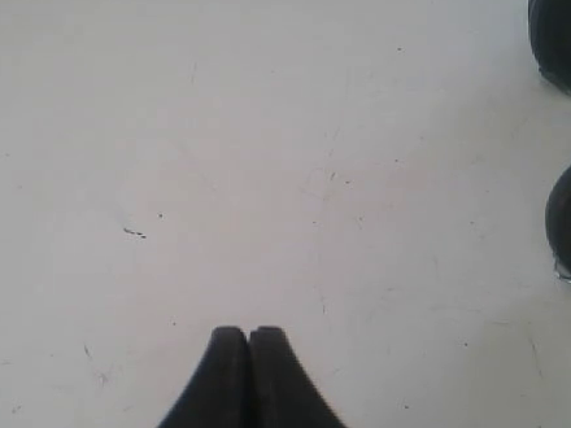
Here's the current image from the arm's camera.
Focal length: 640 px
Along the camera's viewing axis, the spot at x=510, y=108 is 38.7 centimetres out.
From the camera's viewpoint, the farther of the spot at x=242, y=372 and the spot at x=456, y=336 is the spot at x=456, y=336.
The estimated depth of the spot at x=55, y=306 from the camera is 28.5 centimetres.
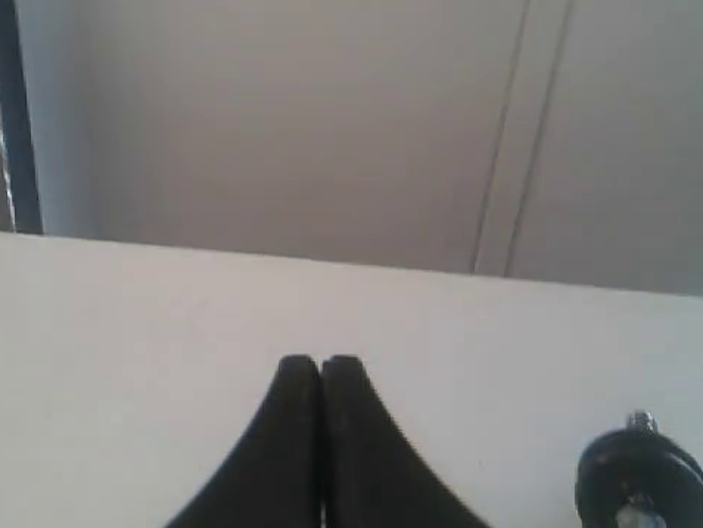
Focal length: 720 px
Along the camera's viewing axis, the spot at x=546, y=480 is 64.7 centimetres out.
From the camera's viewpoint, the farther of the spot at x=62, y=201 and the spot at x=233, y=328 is the spot at x=62, y=201.
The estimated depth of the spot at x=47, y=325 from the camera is 73.9 centimetres.
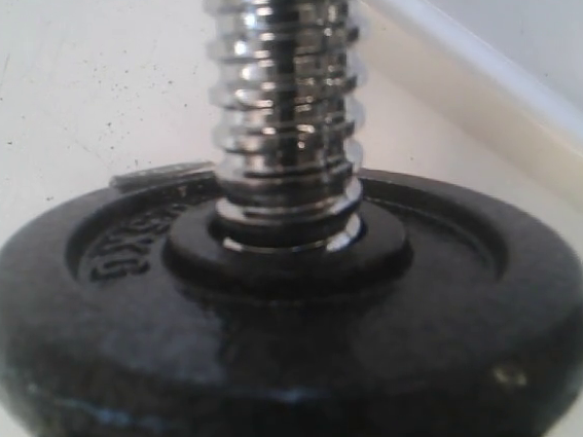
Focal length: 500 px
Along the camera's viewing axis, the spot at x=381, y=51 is 19.0 centimetres out.
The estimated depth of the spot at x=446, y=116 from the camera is 19.6 centimetres.
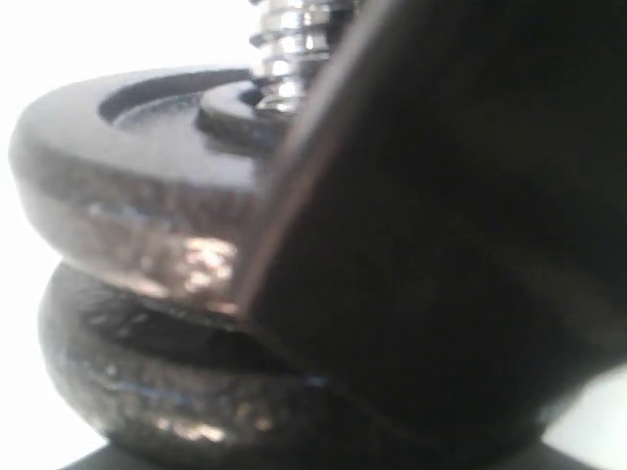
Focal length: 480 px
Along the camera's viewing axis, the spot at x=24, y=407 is 18.9 centimetres out.
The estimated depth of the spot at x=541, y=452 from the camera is 6.2 centimetres.
